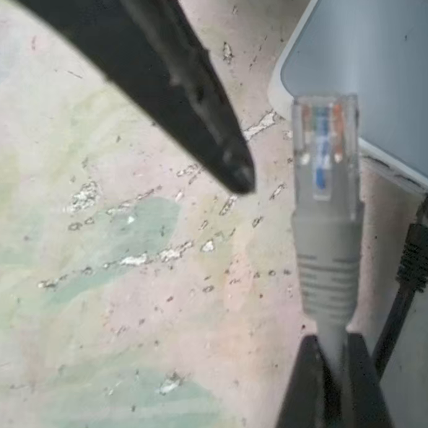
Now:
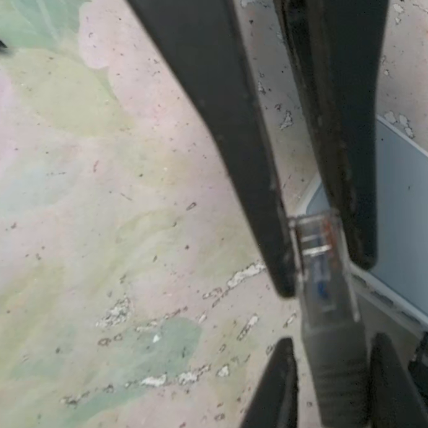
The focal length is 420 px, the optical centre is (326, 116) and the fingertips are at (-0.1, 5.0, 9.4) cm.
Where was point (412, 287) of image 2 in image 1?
[409, 147]
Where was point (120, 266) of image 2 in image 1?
[80, 149]
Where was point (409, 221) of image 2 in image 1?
[406, 76]
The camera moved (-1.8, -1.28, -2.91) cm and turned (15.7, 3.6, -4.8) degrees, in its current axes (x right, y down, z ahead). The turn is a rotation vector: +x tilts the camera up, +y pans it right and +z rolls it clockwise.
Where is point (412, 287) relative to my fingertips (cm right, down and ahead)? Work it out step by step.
Same point in image 1: (409, 147)
Lens distortion: small
With the camera's turn undone = (409, 147) rotated by (-15.7, -3.6, 4.8) degrees = (378, 273)
Shift in x = 378 - 412 = -34 px
Pixels from centre = 378 - 326 = 52 px
Depth = (focal length * move right - pixels from centre * move ahead) / shift = (420 * (-1.8) - 52 * (-2.91)) / (-34) = (-756 - (-151.32)) / (-34) = -604.68 / (-34) = 17.8 cm
Right of the camera ≈ 3.6 cm
Down from the camera ≈ 6.7 cm
Offset = (right, down, depth) - fingertips = (3.6, 6.7, 17.8) - (-0.1, 5.0, 9.4) = (3.7, 1.7, 8.4) cm
Between the fingers? no
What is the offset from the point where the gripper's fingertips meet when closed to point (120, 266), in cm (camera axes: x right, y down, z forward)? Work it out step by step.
Same point in image 1: (80, 149)
Lens distortion: small
With the camera's turn undone = (80, 149) rotated by (-15.7, -3.6, 4.8) degrees = (21, 250)
Shift in x = 21 - 120 = -99 px
Pixels from centre = 21 - 326 = -305 px
Depth = (focal length * move right - pixels from centre * move ahead) / shift = (420 * (-1.8) - (-305) * (-2.91)) / (-99) = (-756 - 887.55) / (-99) = -1643.55 / (-99) = 16.6 cm
Right of the camera ≈ -8.2 cm
Down from the camera ≈ 5.6 cm
Offset = (right, down, depth) - fingertips = (-8.2, 5.6, 16.6) - (-0.1, 5.0, 9.4) = (-8.1, 0.6, 7.2) cm
Between the fingers? no
